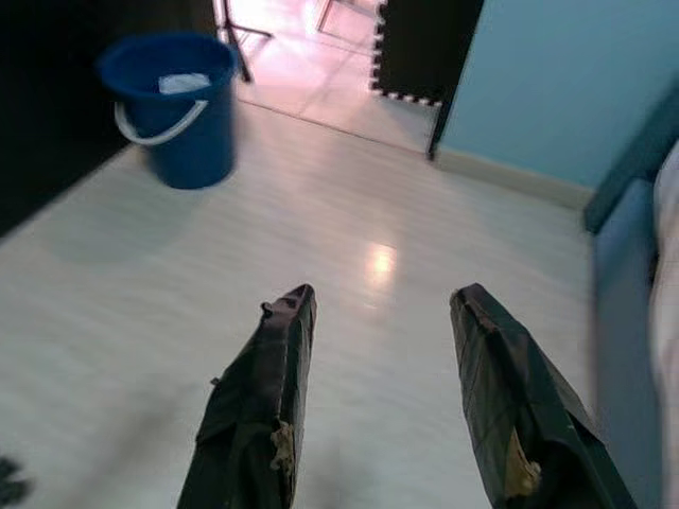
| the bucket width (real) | 24.5 centimeters |
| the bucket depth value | 92.2 centimeters |
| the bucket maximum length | 35.0 centimeters |
